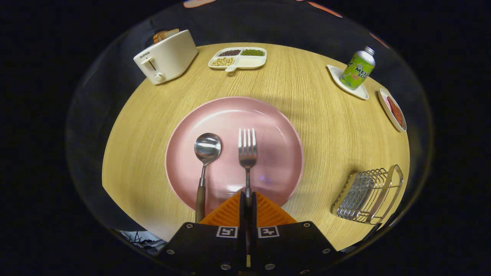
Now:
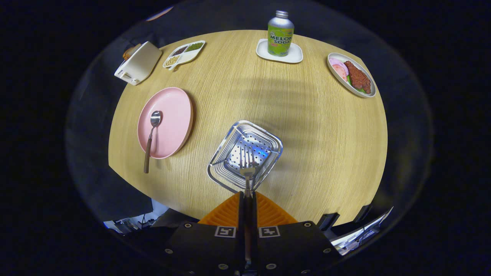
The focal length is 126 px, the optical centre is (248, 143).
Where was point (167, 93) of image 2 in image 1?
[234, 105]
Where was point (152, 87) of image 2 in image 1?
[188, 93]
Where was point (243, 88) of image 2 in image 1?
[340, 121]
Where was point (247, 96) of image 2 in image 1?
[346, 131]
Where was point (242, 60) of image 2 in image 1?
[324, 86]
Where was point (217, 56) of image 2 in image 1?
[292, 73]
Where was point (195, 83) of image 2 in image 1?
[278, 101]
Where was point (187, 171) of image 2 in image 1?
hidden
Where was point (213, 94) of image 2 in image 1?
[310, 123]
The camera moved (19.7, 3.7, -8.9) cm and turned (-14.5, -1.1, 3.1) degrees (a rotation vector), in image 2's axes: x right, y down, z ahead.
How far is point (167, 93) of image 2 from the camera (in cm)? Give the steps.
Same point in image 1: (234, 105)
Lens distortion: too large to triangulate
Estimated depth ≈ 26.4 cm
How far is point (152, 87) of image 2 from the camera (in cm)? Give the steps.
Same point in image 1: (188, 93)
Lens distortion: too large to triangulate
Estimated depth ≈ 30.1 cm
